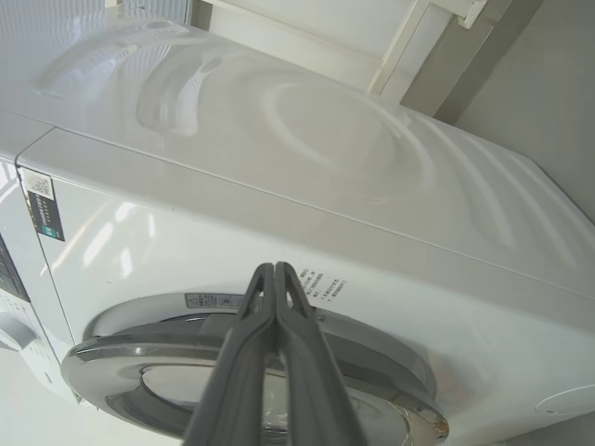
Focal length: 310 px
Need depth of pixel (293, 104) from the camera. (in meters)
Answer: It's roughly 0.372 meters from the lens.
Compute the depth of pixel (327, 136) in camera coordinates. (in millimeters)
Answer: Estimated at 339 millimeters.
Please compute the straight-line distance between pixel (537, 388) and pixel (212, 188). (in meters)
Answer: It's about 0.378 meters.
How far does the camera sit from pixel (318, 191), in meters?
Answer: The depth is 0.261 meters.
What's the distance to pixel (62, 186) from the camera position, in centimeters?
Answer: 18.0 centimeters.
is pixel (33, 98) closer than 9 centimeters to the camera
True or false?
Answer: False
